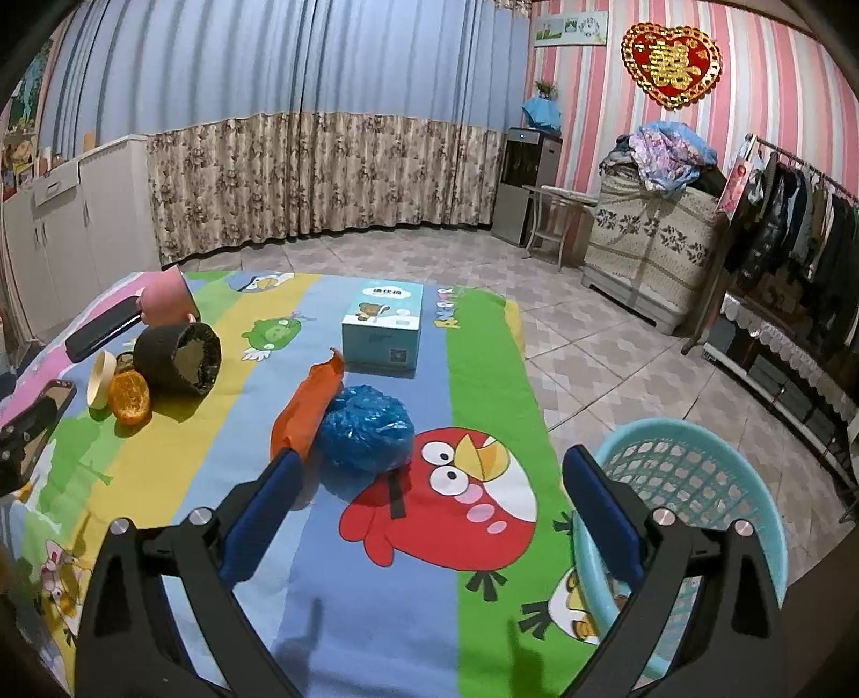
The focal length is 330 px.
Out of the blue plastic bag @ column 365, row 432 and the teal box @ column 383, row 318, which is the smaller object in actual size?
blue plastic bag
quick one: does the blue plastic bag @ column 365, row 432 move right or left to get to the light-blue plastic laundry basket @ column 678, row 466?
right
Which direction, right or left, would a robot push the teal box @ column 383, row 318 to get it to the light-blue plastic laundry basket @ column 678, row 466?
right
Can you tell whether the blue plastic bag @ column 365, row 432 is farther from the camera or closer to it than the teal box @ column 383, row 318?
closer
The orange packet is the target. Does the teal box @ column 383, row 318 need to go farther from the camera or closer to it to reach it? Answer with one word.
closer
